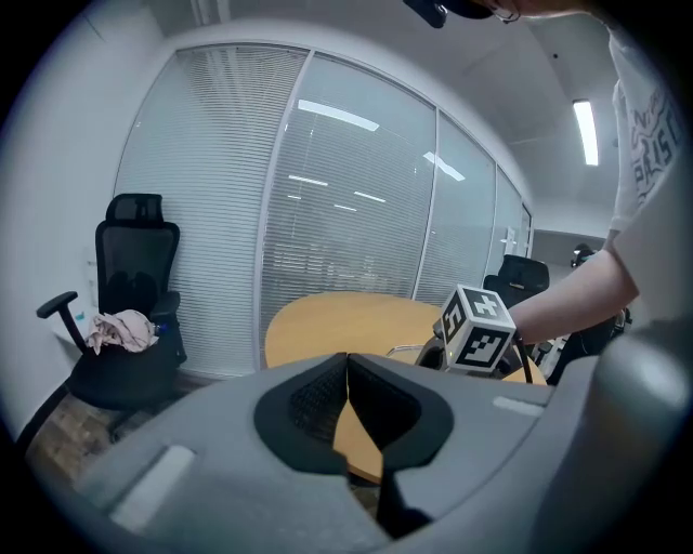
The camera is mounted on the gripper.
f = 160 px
Operator: what depth is the point at x=275, y=266 at
Answer in cm.
Robot: 89.2 cm.
Operator: What is the depth value of the point at x=252, y=344, in cm?
Robot: 94.3 cm.
Operator: distance from camera to the point at x=419, y=153, in cm?
Robot: 101.5 cm.
Operator: Please report the distance between the lens and the point at x=251, y=206. Answer in cm.
Robot: 77.8 cm.
Operator: Can you tell how far the point at x=284, y=180 is from the camera, in cm?
Robot: 80.3 cm.
Operator: Work out which of the point at x=397, y=207 and the point at x=261, y=385 is closer to the camera.
Robot: The point at x=261, y=385.
